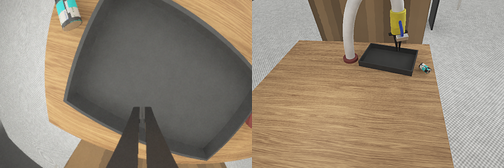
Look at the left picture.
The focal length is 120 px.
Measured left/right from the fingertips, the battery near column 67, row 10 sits 11 centimetres to the left.
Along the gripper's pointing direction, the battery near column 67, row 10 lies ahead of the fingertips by 4 centimetres.
